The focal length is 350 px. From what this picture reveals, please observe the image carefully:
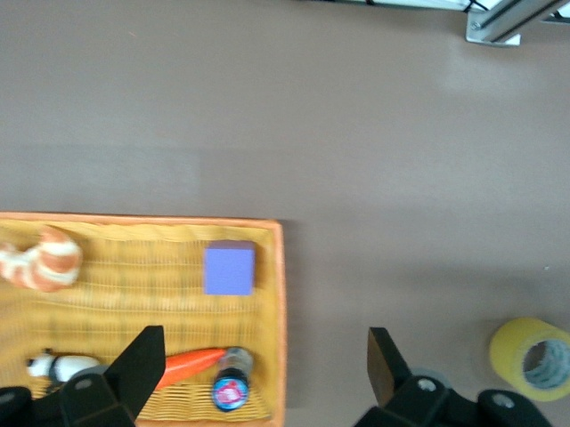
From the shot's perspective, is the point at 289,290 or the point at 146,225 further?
the point at 289,290

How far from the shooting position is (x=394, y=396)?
10.3 cm

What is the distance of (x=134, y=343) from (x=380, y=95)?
47.6 centimetres

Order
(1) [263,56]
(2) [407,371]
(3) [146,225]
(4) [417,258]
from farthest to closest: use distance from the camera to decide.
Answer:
(4) [417,258] > (1) [263,56] > (3) [146,225] > (2) [407,371]

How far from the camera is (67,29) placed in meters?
0.472

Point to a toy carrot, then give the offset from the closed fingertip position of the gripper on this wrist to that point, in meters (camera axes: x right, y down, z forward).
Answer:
[185,363], offset (-0.134, 0.144, 0.319)

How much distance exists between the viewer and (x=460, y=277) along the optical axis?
0.527 meters

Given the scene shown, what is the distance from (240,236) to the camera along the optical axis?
0.469 m

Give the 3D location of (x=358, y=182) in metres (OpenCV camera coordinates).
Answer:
(0.104, -0.051, 0.508)

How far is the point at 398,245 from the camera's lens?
1.700 ft

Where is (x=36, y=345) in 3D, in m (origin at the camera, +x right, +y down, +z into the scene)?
(-0.360, 0.184, 0.491)

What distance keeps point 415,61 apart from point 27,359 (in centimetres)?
70.3

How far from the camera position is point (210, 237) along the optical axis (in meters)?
0.481

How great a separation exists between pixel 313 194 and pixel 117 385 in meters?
0.413

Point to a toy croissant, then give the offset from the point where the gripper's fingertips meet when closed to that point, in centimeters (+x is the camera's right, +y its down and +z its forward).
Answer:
(40, 258), offset (-30.6, -1.0, 27.3)

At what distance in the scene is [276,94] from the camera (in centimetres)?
49.4

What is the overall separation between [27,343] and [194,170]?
0.343m

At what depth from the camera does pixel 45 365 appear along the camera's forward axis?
18.42 inches

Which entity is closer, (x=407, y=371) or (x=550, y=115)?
(x=407, y=371)
